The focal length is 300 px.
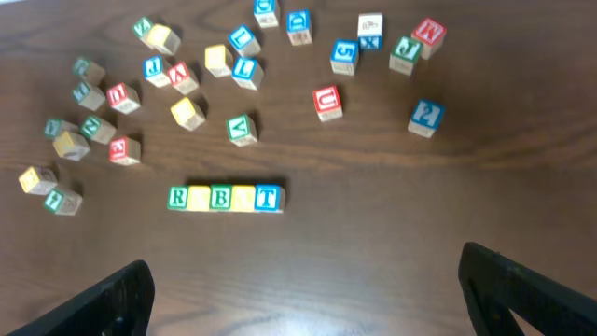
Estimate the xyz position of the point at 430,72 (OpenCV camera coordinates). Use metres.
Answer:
(0.171, -0.119, 0.382)

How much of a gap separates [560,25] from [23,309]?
820mm

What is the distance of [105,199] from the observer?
17.91 inches

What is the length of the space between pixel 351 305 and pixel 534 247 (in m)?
0.21

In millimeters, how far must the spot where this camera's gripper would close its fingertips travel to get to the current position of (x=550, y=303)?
63

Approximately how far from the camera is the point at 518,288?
0.230 feet

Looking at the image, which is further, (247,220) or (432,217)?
(247,220)

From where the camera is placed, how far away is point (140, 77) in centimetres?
48.9

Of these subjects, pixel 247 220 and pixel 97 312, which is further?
pixel 247 220

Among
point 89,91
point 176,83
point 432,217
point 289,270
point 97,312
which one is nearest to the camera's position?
point 97,312

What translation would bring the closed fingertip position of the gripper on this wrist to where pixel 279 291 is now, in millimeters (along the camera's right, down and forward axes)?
(-19, 118, 274)

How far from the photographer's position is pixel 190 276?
39.9 cm

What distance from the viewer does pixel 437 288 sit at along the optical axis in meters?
0.33

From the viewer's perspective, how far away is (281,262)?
37.6cm

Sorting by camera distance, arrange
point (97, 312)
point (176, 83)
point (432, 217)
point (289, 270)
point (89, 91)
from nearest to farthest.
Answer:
1. point (97, 312)
2. point (432, 217)
3. point (289, 270)
4. point (176, 83)
5. point (89, 91)

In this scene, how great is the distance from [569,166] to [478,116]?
0.343 feet

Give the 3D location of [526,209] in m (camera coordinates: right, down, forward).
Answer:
(0.252, 0.047, 0.326)

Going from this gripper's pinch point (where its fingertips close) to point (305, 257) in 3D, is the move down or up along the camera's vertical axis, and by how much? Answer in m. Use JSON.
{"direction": "down", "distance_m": 0.076}

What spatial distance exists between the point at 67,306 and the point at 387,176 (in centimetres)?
34.2

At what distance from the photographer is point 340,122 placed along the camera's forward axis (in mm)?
396

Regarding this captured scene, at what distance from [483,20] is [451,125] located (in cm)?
14.7

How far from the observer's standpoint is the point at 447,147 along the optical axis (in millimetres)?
359

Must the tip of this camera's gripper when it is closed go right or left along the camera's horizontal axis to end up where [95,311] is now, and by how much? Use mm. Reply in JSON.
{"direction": "left", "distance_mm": 47}

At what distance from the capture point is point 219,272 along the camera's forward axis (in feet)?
1.28

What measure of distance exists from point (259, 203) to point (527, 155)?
311mm

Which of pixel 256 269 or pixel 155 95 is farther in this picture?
pixel 155 95

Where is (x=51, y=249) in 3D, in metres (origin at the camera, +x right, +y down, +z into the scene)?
(-0.373, 0.127, 0.459)
